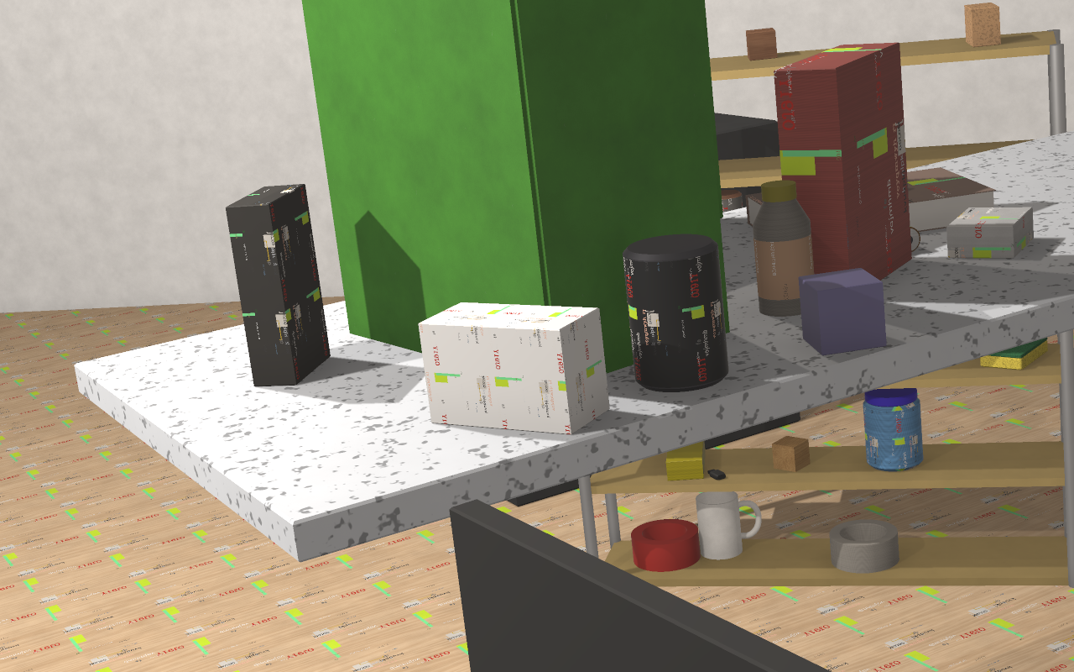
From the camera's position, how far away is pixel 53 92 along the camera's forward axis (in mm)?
5175

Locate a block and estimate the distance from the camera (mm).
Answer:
(842,311), 1416 mm

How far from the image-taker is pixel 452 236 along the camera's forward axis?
148.0 centimetres

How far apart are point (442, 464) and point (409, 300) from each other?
0.318 metres

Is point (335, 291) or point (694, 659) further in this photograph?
point (335, 291)

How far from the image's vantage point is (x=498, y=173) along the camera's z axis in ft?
4.606

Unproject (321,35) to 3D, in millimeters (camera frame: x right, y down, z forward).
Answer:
(-190, -265, 1568)

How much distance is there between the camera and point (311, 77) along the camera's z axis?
496.9 centimetres

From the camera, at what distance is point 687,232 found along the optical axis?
1474mm

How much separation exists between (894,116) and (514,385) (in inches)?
20.91

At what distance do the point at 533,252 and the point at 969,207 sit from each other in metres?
0.607

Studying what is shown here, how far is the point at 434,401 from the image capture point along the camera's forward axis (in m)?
1.359

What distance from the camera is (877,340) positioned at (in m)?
1.427

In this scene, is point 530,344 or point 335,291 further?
point 335,291

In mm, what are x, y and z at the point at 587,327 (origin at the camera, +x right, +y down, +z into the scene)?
(38, -7, 1316)

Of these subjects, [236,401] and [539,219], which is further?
[236,401]

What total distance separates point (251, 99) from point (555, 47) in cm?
378.6

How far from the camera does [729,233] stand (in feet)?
6.196
